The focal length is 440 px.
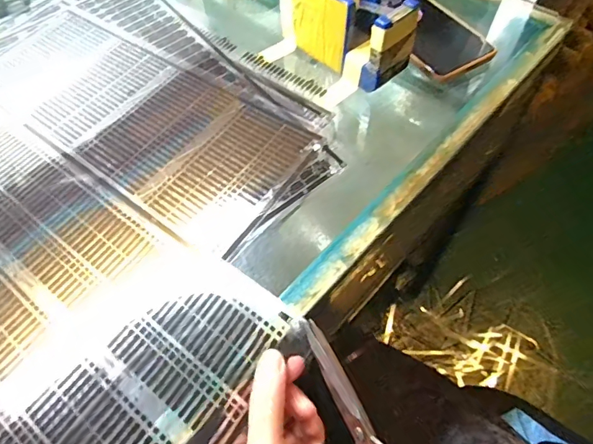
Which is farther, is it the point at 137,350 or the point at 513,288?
the point at 513,288

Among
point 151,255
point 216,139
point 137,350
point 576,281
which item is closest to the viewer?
point 137,350

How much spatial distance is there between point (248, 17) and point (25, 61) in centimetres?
49.6

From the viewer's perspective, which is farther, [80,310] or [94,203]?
[94,203]

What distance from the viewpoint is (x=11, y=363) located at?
301 mm

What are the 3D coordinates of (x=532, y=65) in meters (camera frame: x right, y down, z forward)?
(0.233, -0.157, 0.447)

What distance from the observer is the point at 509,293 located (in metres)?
1.154

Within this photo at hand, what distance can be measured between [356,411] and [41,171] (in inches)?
12.65

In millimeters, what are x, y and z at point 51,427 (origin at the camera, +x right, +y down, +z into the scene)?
(-154, 128, 281)

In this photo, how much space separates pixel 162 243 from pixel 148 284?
0.034 metres

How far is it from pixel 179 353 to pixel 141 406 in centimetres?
3.8

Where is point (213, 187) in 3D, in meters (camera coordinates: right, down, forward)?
(-0.071, -0.030, 0.369)

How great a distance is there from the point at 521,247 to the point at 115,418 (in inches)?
41.21

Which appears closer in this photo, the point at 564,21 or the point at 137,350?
the point at 137,350

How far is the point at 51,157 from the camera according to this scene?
1.265 feet

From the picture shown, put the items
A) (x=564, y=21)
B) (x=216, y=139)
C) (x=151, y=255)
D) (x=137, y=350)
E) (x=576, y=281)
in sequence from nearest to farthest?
1. (x=137, y=350)
2. (x=151, y=255)
3. (x=216, y=139)
4. (x=564, y=21)
5. (x=576, y=281)

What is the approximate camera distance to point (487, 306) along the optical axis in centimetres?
117.2

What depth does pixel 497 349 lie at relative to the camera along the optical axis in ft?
3.607

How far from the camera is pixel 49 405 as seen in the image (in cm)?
28.8

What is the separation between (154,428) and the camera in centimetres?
28.4

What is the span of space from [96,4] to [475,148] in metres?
0.890

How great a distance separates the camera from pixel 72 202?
1.187ft

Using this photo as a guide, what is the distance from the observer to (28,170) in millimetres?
380
